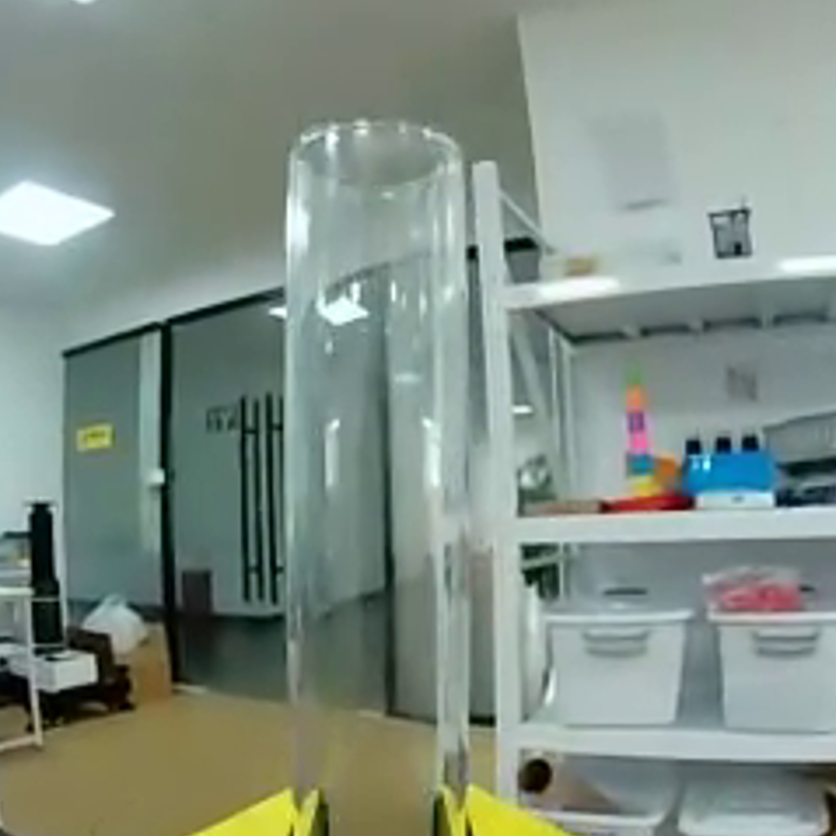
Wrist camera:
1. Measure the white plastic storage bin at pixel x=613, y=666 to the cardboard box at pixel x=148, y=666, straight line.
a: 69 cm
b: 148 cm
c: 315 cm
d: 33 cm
c
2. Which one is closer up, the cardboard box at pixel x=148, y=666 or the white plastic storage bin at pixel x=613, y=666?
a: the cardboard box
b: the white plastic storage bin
b
